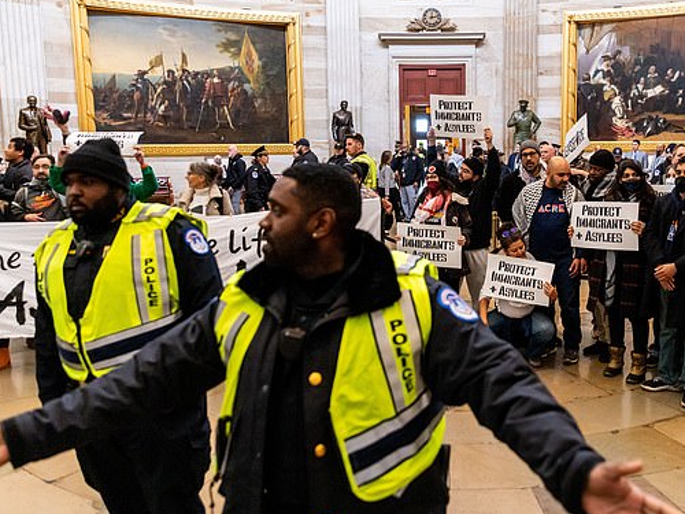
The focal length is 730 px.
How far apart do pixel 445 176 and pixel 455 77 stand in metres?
13.0

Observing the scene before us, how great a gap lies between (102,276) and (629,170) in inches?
202

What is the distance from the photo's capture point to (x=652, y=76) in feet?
58.4

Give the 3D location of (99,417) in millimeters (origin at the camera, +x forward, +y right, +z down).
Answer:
(2083, -690, 456)

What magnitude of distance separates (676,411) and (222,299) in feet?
15.5

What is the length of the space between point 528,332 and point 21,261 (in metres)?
4.97

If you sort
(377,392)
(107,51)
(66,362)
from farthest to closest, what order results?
(107,51) > (66,362) > (377,392)

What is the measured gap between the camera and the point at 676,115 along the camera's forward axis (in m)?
17.6

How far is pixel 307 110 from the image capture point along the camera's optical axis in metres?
19.0

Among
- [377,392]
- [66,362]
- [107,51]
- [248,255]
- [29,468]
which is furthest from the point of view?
[107,51]

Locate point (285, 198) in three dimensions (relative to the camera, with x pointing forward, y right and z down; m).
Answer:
(2.04, -0.16, -0.16)

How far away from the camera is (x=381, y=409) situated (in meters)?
1.96

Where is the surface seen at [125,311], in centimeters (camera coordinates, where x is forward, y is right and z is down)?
(296, -87, 22)

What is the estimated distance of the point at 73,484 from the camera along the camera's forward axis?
182 inches

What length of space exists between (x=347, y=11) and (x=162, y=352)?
1797 centimetres

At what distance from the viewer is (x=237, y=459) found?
6.58 feet

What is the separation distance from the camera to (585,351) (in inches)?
285

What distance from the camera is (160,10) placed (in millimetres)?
17044

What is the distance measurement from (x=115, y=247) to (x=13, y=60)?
14206 mm

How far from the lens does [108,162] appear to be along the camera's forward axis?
301cm

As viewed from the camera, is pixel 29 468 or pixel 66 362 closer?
pixel 66 362

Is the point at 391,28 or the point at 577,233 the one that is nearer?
the point at 577,233

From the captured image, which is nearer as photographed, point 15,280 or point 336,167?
point 336,167
